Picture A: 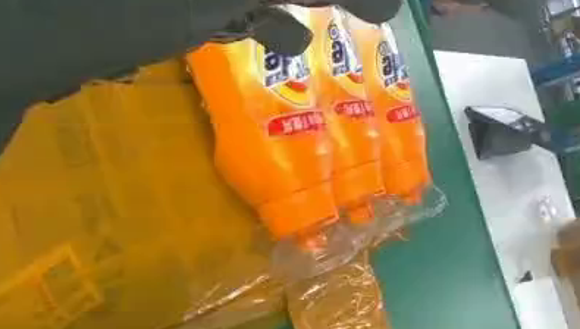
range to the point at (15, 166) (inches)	13
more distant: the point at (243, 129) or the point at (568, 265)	point at (568, 265)
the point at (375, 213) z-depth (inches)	19
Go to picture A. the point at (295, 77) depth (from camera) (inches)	17
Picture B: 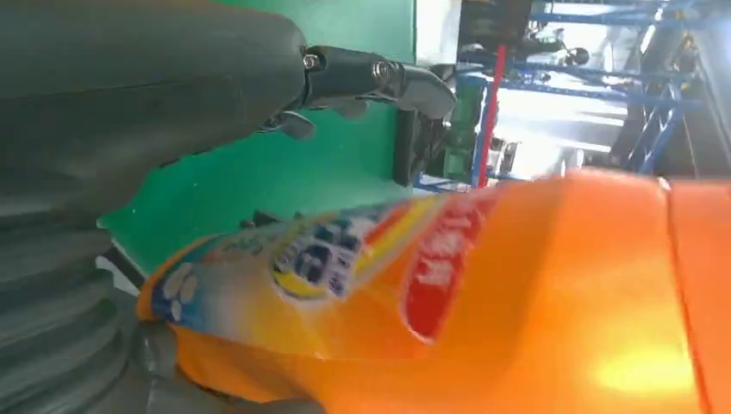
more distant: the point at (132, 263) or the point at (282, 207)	point at (282, 207)
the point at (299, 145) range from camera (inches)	20
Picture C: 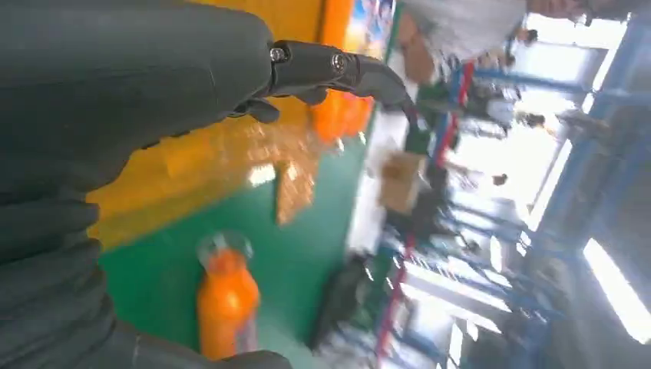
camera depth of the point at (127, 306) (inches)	12
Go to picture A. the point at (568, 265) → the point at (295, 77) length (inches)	32
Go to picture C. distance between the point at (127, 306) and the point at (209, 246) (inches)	4
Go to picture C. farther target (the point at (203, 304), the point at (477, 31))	point at (477, 31)
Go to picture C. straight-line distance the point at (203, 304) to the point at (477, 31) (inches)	39
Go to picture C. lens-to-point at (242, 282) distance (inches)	15
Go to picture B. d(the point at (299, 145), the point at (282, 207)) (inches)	3
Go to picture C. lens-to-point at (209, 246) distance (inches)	15
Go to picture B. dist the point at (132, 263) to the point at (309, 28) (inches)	13
